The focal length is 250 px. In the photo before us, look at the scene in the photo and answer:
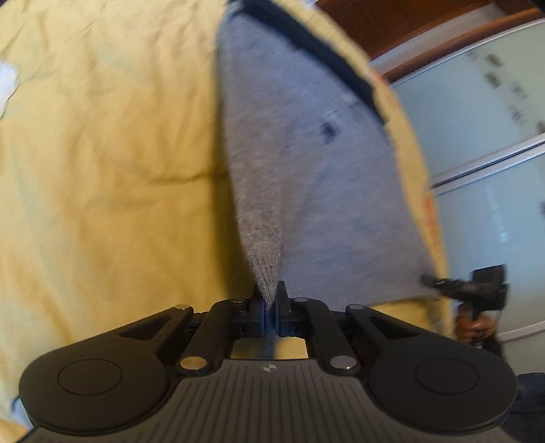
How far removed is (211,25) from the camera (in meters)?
0.199

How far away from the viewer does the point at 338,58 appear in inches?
15.44

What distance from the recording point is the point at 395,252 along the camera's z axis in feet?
1.010

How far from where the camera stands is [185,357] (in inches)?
2.41

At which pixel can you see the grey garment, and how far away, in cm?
[306, 177], 21.9 cm

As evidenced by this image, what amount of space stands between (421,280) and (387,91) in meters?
0.677

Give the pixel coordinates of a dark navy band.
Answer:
[326, 51]

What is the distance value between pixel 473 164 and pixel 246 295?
1231 millimetres

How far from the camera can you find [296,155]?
217mm

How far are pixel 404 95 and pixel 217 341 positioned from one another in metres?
1.670

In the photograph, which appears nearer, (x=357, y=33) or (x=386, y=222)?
(x=386, y=222)

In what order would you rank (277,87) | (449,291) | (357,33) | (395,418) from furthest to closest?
(357,33) > (449,291) > (277,87) > (395,418)

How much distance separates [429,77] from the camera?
43.83 inches

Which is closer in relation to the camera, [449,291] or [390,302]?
[390,302]

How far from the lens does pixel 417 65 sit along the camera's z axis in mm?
1148

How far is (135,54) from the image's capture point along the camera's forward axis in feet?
0.437

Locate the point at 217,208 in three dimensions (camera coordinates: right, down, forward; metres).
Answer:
(-0.031, -0.012, 0.153)

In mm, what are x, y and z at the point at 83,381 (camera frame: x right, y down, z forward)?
(-46, 38, 42)

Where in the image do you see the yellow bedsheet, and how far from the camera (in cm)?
(102,170), 10.7 cm

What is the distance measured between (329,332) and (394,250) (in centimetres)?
27.2
